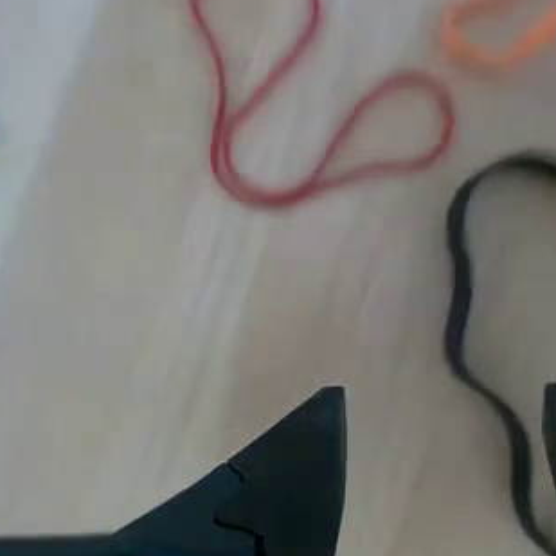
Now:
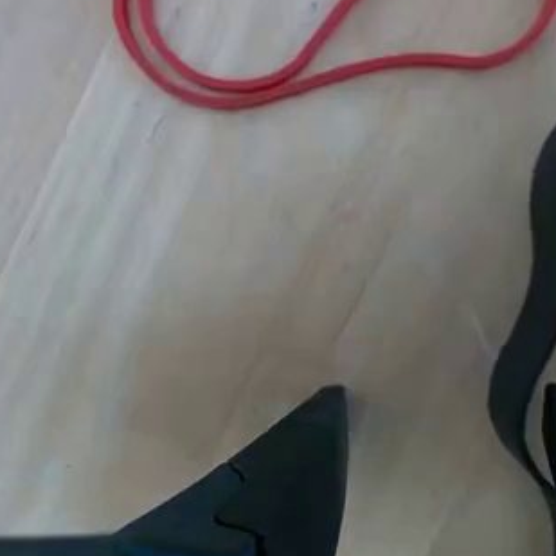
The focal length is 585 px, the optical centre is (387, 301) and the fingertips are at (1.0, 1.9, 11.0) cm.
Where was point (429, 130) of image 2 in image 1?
[389, 206]
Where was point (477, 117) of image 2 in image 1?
[415, 196]
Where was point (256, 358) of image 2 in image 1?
[305, 351]
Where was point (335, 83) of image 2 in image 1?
[334, 187]
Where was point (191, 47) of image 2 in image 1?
[253, 171]
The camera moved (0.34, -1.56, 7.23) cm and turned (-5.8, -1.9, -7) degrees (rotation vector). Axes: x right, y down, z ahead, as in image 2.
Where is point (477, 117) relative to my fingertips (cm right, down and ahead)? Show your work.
In image 1: (415, 196)
Lens distortion: small
Corrected for the turn = (415, 196) rotated by (5.8, 1.9, 7) degrees = (452, 139)
Shift in x = 452 - 477 = -25 px
Pixels from centre = 452 - 387 = 65 px
Depth = (focal length * move right - pixels from centre * move ahead) / shift = (585 * 0.34 - 65 * 7.23) / (-25) = (198.9 - 469.95) / (-25) = -271.05 / (-25) = 10.8 cm
Right of the camera = (x - centre x) * depth / focal length = (477 - 387) * 10.8 / 585 = 1.7 cm
Down from the camera = (y - centre y) * depth / focal length = (117 - 301) * 10.8 / 585 = -3.4 cm
From the fingertips = (right, down, depth) - fingertips = (1.7, -3.4, 10.8) - (1.0, 1.9, 11.0) = (0.7, -5.3, -0.2) cm
Would the fingertips close on that exact spot? no
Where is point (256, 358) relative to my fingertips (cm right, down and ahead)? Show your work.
In image 1: (305, 351)
Lens distortion: small
Corrected for the turn = (305, 351) rotated by (5.8, 1.9, 7) degrees = (323, 283)
Shift in y = 283 - 358 = -75 px
Pixels from centre = 283 - 301 = -18 px
Depth = (focal length * move down - pixels from centre * move ahead) / shift = (585 * (-1.56) - (-18) * 7.23) / (-75) = (-912.6 - (-130.14)) / (-75) = -782.46 / (-75) = 10.4 cm
Right of the camera = (x - centre x) * depth / focal length = (256 - 387) * 10.4 / 585 = -2.3 cm
Down from the camera = (y - centre y) * depth / focal length = (358 - 301) * 10.4 / 585 = 1.0 cm
From the fingertips = (right, down, depth) - fingertips = (-2.3, 1.0, 10.4) - (1.0, 1.9, 11.0) = (-3.3, -0.9, -0.6) cm
Would the fingertips close on that exact spot? maybe
